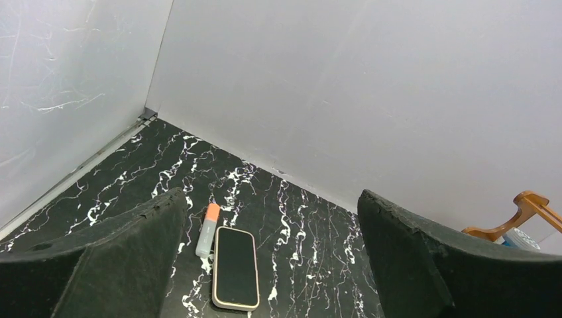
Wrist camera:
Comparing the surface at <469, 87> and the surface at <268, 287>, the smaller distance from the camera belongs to the surface at <268, 287>.
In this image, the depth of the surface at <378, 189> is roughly 816 mm.
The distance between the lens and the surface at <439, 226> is 97 mm.
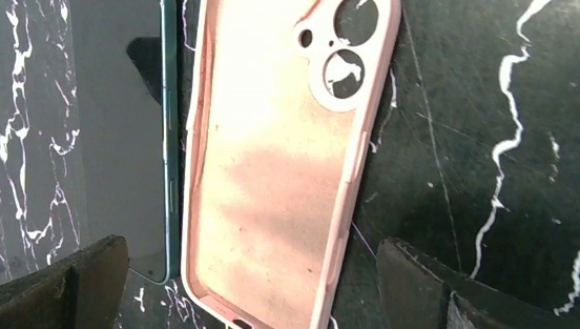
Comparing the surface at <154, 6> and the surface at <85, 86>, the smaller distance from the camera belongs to the surface at <154, 6>.
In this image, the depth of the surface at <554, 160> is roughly 129 mm.
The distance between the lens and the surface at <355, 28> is 154 mm.
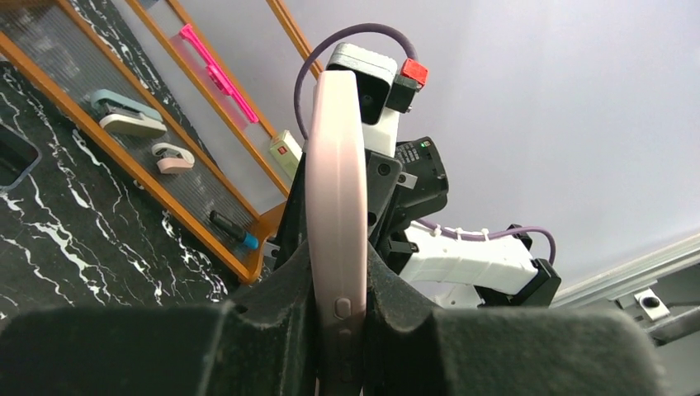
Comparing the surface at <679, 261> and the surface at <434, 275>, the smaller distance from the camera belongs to the surface at <434, 275>.
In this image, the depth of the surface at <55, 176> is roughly 391 mm.
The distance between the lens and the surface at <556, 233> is 758 mm.
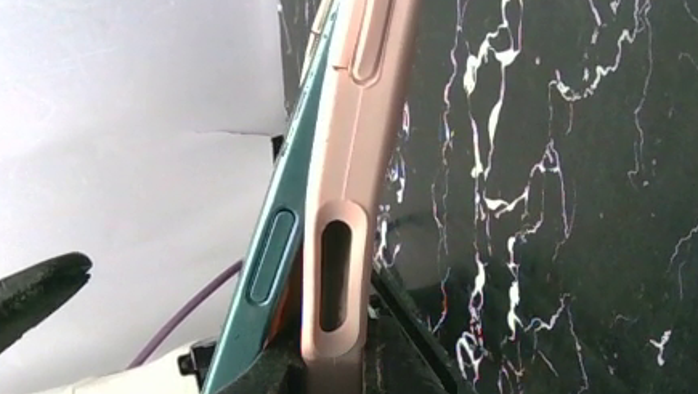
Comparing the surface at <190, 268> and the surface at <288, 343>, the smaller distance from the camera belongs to the surface at <288, 343>.
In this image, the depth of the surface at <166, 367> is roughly 469 mm.
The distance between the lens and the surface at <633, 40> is 236 mm.
